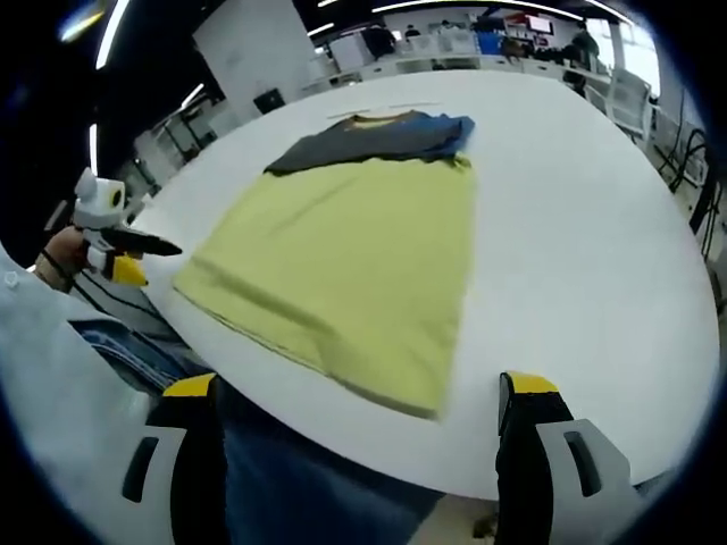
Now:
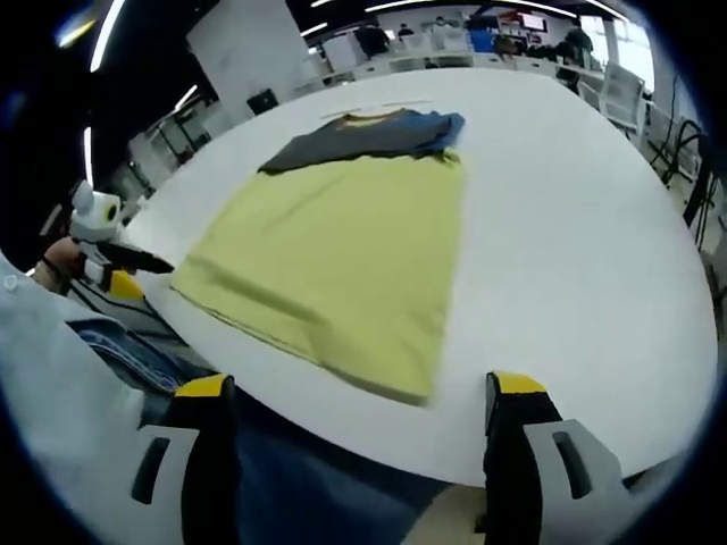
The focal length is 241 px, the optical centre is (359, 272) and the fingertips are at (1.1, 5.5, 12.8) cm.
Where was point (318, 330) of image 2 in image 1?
[327, 340]
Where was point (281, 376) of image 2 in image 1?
[288, 385]
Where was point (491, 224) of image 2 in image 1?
[502, 231]
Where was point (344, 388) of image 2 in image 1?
[353, 400]
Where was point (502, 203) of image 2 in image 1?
[514, 210]
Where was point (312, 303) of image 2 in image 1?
[317, 309]
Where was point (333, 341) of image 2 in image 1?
[342, 351]
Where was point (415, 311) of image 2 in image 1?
[424, 320]
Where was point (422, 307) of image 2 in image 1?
[432, 316]
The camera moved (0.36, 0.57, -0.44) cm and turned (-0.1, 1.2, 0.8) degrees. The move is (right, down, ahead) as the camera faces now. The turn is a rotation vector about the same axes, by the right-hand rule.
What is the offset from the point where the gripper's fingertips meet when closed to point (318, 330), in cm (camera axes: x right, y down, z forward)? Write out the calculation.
Same point in image 1: (327, 340)
Lens distortion: small
Corrected for the turn = (327, 340) rotated by (0.1, -1.2, -0.8) degrees = (323, 340)
Shift in y = 340 - 330 = 10 px
Pixels from centre = 340 - 272 = 68 px
Depth = (focal length * move down - pixels from centre * move ahead) / shift = (241 * 0.57 - 68 * (-0.44)) / 10 = (137.37 - (-29.92)) / 10 = 167.29 / 10 = 16.7 cm
Right of the camera ≈ -2.9 cm
Down from the camera ≈ 4.2 cm
Offset = (right, down, depth) - fingertips = (-2.9, 4.2, 16.7) - (1.1, 5.5, 12.8) = (-4.0, -1.3, 3.9) cm
Between the fingers? no
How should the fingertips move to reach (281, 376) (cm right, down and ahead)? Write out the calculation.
Same point in image 1: (288, 385)
Lens distortion: too large to triangulate
Depth ≈ 15.2 cm
Right of the camera ≈ -5.5 cm
Down from the camera ≈ 7.3 cm
Offset = (right, down, depth) - fingertips = (-5.5, 7.3, 15.2) - (1.1, 5.5, 12.8) = (-6.6, 1.8, 2.4) cm
Between the fingers? no
